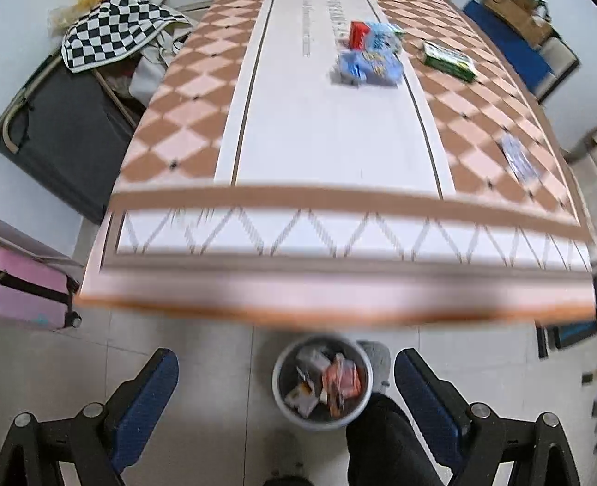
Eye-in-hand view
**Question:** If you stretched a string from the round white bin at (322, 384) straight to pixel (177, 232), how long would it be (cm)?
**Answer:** The distance is about 57 centimeters.

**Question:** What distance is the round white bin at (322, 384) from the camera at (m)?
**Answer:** That's 0.65 meters.

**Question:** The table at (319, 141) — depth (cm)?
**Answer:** Estimated at 29 centimeters.

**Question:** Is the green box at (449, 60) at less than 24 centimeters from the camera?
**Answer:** no

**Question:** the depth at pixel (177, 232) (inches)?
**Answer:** 10 inches, roughly.

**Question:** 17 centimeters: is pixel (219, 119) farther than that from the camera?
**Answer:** yes

